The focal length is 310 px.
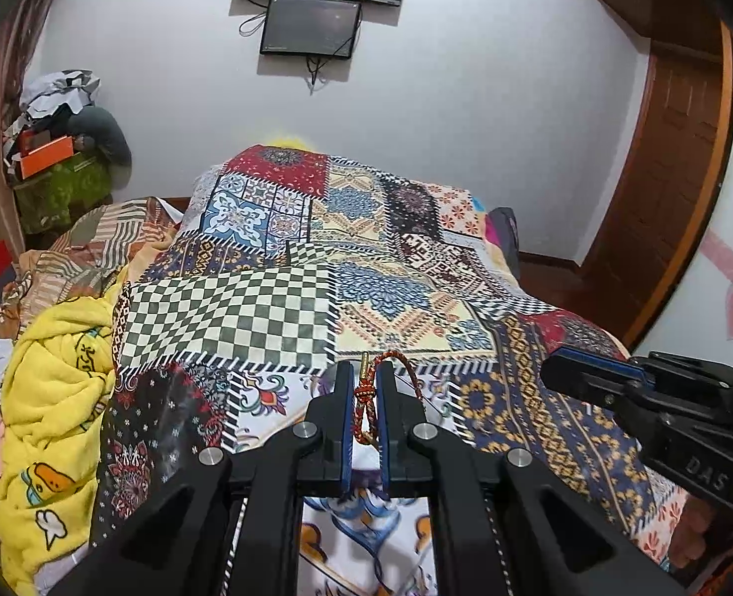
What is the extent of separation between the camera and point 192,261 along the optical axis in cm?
43.1

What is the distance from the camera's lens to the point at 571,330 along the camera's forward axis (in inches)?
13.54

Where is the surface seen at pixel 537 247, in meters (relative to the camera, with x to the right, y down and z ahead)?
(1.170, -0.344, 1.839)

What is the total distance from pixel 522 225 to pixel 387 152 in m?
0.99

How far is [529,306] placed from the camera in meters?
0.48

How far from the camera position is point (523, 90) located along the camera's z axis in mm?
1163

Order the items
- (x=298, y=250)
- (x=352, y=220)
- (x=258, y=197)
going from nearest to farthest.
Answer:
(x=298, y=250) < (x=258, y=197) < (x=352, y=220)

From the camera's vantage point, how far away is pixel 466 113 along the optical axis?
1249 mm

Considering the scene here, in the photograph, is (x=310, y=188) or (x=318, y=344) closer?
(x=318, y=344)

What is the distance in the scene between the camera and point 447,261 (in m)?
0.64

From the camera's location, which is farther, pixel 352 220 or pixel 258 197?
pixel 352 220

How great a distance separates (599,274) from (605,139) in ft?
3.06

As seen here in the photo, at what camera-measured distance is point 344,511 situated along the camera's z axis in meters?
0.17

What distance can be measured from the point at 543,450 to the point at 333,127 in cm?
140.8

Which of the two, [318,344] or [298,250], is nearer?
[318,344]

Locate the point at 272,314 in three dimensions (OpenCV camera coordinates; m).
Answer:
(-0.090, 0.016, 0.282)

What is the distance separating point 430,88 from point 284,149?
91.0cm

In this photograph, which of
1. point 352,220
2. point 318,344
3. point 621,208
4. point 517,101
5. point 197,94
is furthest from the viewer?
point 621,208

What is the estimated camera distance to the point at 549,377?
117 millimetres

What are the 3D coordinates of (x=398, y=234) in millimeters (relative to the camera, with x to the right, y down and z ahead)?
(69, -137, 645)

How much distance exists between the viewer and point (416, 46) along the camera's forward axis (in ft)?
3.34

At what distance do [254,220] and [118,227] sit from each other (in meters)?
0.56

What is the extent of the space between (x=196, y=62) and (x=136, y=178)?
67.2 centimetres
